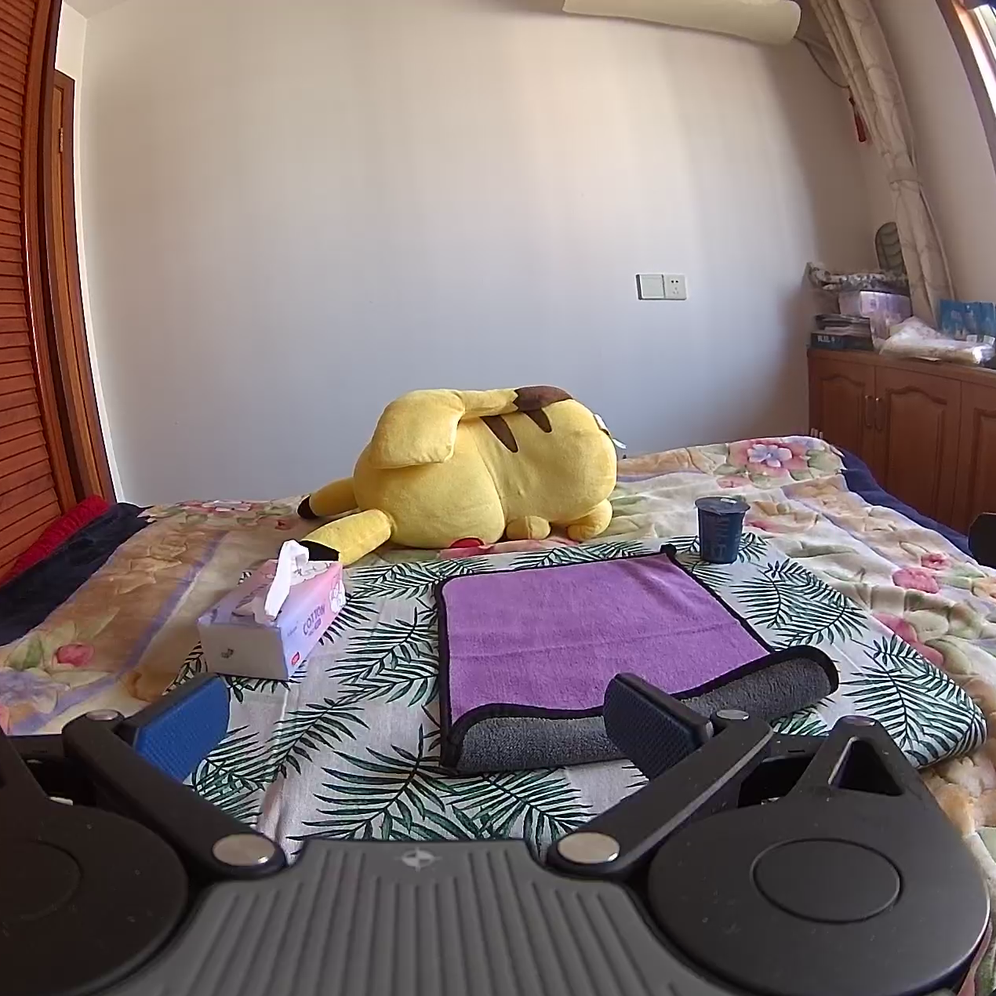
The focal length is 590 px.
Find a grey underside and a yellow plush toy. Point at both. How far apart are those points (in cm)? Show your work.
Grey underside: at (572, 732), depth: about 34.8 cm
Yellow plush toy: at (485, 478), depth: about 78.8 cm
Difference across the image: about 20.8 cm
Depth difference = 78.8 - 34.8 = 44.0 cm
Total distance = sqrt(difference across the image^2 + depth difference^2) = sqrt(20.8^2 + 44.0^2) = 48.7 cm
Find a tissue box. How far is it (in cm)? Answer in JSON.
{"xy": [278, 620], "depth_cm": 46.9}
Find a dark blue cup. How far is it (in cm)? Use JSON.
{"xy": [721, 528], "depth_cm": 59.8}
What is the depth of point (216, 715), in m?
0.130
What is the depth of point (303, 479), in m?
1.835
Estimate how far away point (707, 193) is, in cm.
148.0
